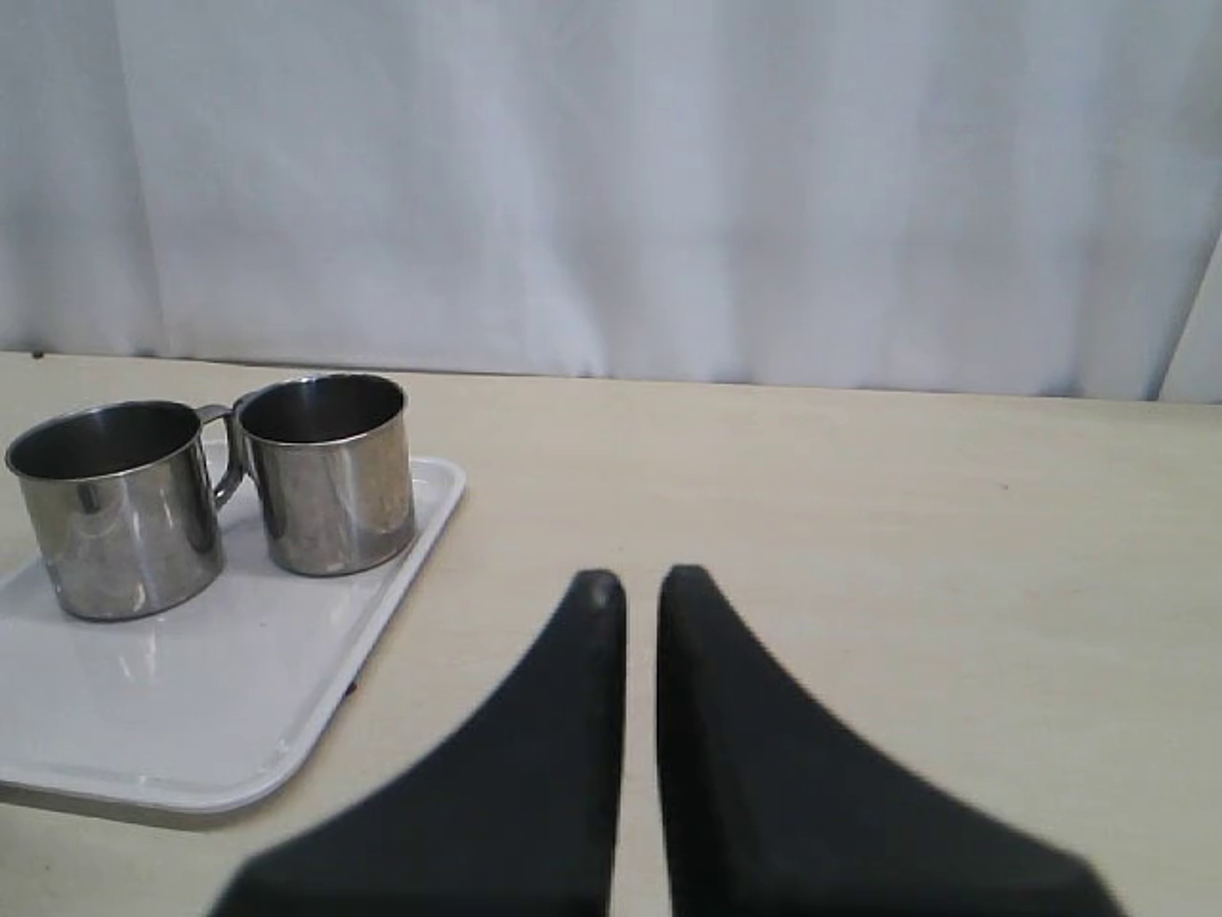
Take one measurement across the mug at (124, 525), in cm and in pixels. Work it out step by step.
Actual size ~ 11.0 cm
Opposite edges: (95, 408), (147, 615)
Apparent size = sqrt((147 - 95)**2 + (615 - 408)**2) = 213 px
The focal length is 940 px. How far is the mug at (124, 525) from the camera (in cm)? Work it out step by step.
Depth = focal length * actual size / apparent size = 940 * 11.0 / 213 = 48.5 cm
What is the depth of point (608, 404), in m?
0.710
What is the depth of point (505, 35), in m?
0.642
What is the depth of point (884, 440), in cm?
66.4
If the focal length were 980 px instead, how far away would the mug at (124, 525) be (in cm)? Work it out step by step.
Depth = focal length * actual size / apparent size = 980 * 11.0 / 213 = 50.6 cm
